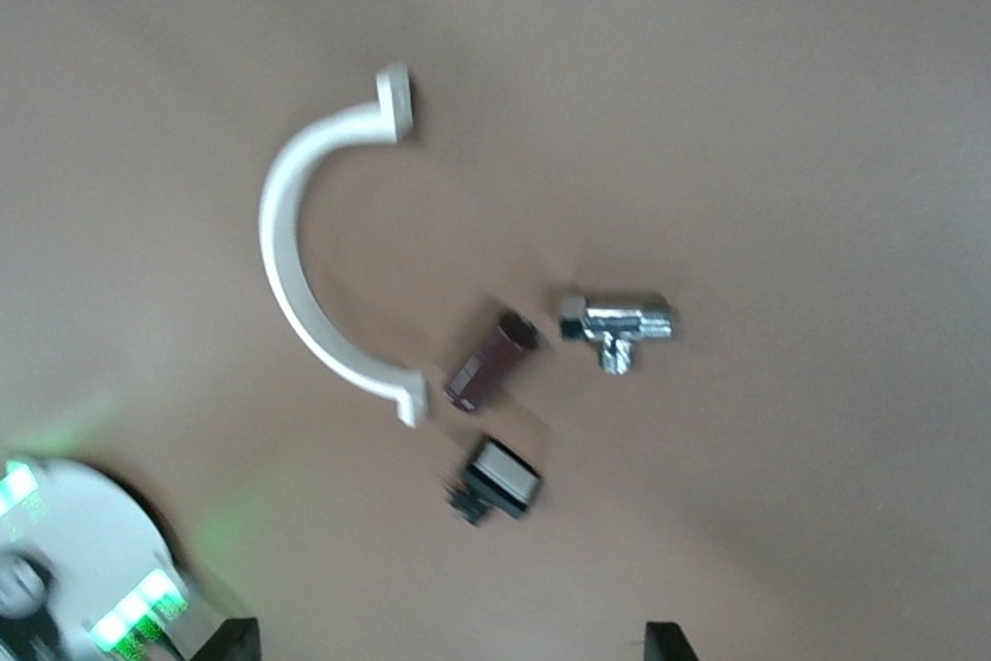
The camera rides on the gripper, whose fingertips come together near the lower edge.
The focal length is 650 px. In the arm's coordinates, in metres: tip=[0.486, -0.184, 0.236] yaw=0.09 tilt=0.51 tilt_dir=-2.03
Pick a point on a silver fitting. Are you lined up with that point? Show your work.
Silver fitting: at (609, 323)
Going straight down, the gripper lands at: (586, 327)
Offset right in the image ≈ 0.012 m
Offset up in the image ≈ 0.004 m
Image right, in the arm's axes = (cos(yaw), sin(yaw)) = (cos(0.09), sin(0.09)) = (0.996, 0.090)
Image up, in the arm's axes = (-sin(yaw), cos(yaw)) = (-0.090, 0.996)
Move = offset right · image right + offset up · image up = 0.012 · (0.996, 0.090) + 0.004 · (-0.090, 0.996) = (0.012, 0.005) m
Goal = tip + move = (0.486, -0.184) + (0.012, 0.005) = (0.498, -0.179) m
Length of the move = √(0.012² + 0.005²) = 0.013 m
Lined up (within 0.02 m)? 0.013 < 0.02, so yes
